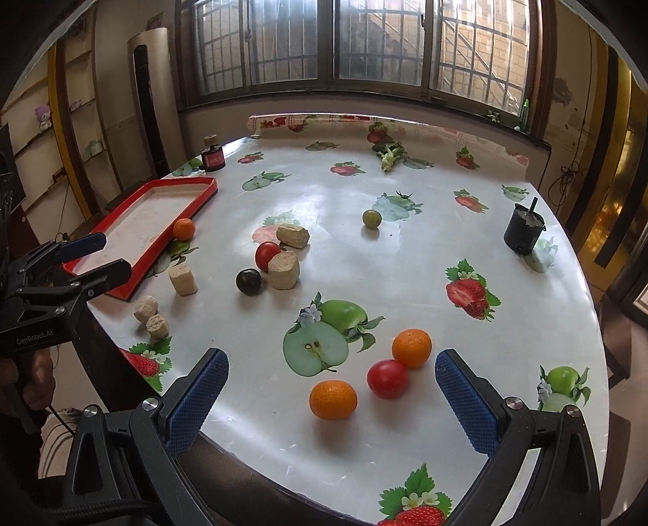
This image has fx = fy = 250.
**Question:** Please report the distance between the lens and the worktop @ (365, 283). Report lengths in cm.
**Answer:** 27.6 centimetres

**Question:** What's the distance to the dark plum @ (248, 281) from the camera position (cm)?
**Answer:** 25.2 centimetres

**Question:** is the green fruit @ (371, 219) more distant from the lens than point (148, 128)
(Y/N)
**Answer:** N

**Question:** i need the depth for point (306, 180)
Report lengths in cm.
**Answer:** 45.9 centimetres

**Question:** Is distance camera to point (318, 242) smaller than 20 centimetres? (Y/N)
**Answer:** N

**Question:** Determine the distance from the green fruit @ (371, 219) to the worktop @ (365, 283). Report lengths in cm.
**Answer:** 10.8 centimetres

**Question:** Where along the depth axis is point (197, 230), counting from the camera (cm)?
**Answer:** 35.1 centimetres

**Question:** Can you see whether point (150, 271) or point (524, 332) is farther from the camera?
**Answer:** Point (150, 271)

